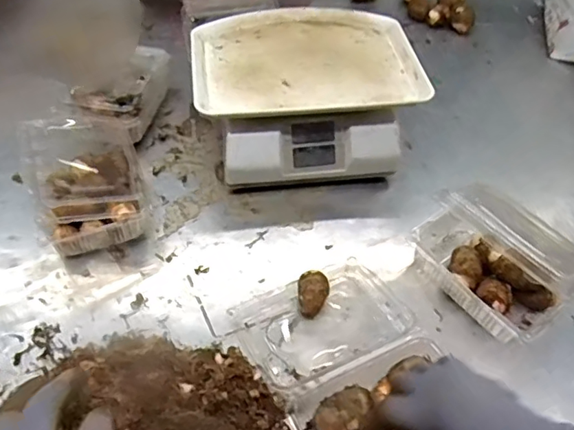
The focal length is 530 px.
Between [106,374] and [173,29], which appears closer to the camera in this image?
[106,374]

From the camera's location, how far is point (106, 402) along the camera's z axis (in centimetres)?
48.6

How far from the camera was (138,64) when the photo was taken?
0.774 m

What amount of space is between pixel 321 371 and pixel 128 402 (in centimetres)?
19.1

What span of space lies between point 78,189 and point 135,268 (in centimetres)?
11.7

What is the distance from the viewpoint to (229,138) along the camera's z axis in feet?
2.170

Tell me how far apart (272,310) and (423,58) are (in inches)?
23.68

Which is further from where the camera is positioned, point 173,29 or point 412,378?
point 173,29

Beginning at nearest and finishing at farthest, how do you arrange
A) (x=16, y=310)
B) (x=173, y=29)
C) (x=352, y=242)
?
(x=16, y=310) → (x=352, y=242) → (x=173, y=29)

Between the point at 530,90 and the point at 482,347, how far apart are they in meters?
0.518

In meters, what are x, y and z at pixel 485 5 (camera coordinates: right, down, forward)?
(0.409, -0.433, 1.093)

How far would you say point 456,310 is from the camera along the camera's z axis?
24.22 inches

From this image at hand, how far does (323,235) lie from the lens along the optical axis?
0.671 m

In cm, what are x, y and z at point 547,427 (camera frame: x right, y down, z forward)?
(18.3, 15.0, 37.9)

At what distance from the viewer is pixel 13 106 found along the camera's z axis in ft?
2.576

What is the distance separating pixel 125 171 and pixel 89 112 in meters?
0.111

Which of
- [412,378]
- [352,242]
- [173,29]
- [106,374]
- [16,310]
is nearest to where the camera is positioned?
[412,378]

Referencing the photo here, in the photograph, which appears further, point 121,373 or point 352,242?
point 352,242

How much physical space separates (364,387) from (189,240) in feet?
0.897

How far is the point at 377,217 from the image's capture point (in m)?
0.723

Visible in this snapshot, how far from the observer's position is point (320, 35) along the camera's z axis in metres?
0.767

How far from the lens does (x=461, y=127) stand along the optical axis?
831 mm

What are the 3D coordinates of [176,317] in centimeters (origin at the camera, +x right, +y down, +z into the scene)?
(-12.3, 11.3, 59.1)
